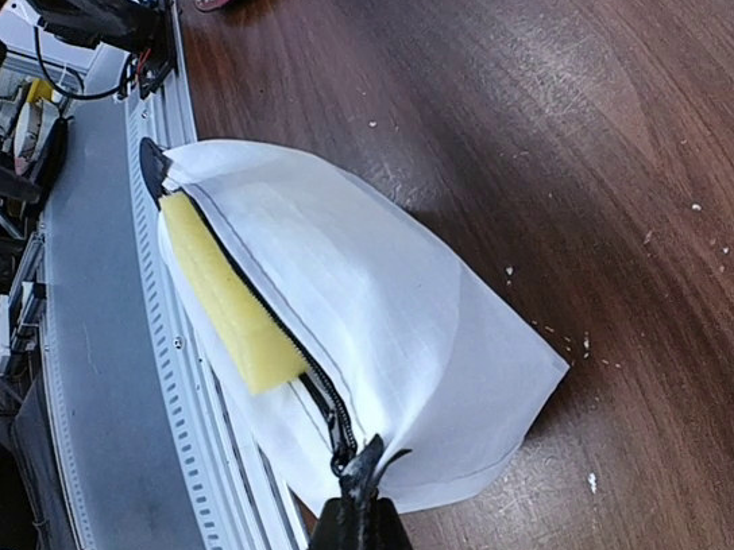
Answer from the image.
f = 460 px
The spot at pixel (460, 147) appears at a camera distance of 0.226 metres.
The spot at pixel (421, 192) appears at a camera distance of 0.238 metres.
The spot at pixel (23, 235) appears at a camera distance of 2.930 metres.
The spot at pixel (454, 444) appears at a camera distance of 0.106 metres.
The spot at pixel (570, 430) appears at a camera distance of 0.180 metres.
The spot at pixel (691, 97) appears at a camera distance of 0.156 metres.
